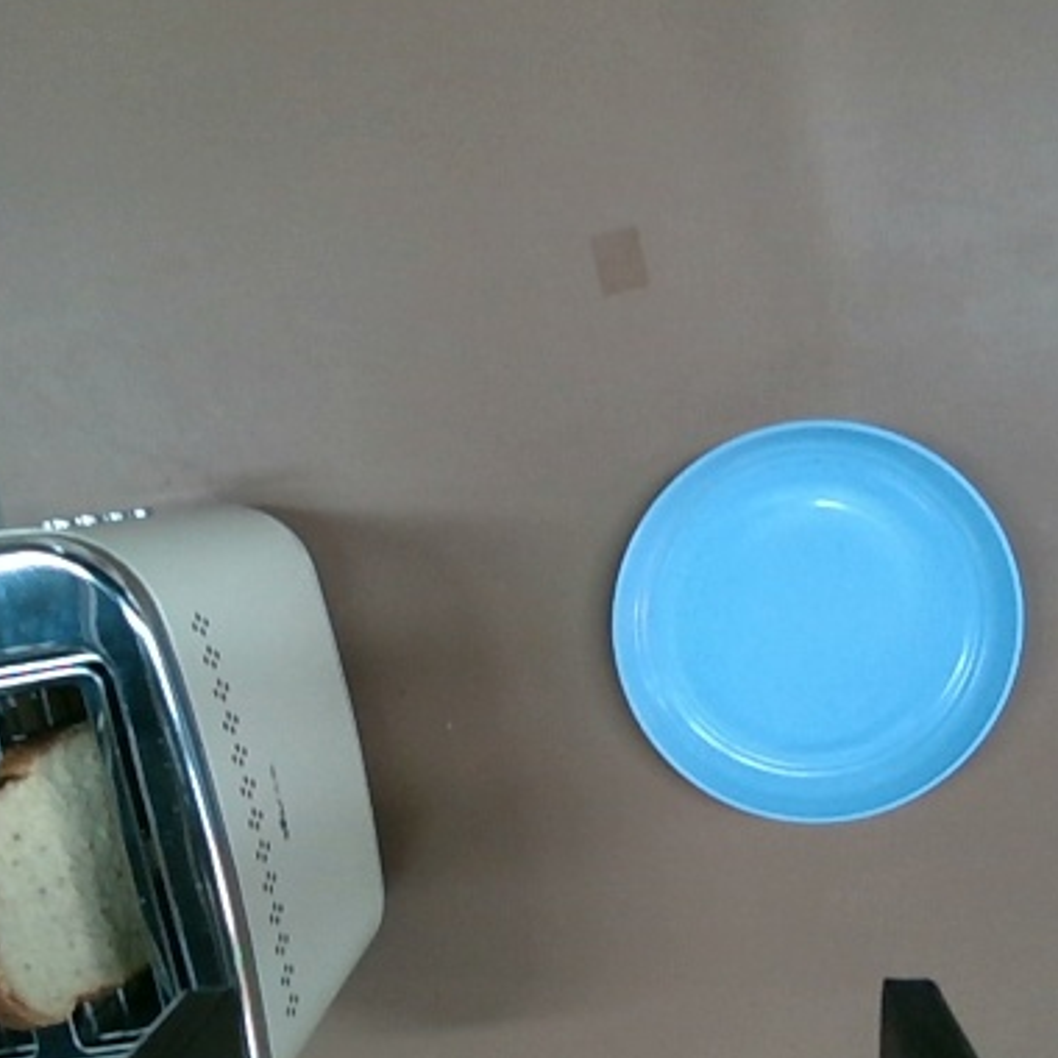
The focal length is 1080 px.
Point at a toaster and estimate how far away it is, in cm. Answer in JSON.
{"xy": [162, 627], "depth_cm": 38.5}
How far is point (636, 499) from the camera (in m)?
0.54
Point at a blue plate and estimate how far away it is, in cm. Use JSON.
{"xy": [817, 616], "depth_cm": 53.8}
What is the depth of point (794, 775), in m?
0.55
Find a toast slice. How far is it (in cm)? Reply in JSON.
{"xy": [32, 858], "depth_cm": 37.2}
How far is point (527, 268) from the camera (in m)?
0.53
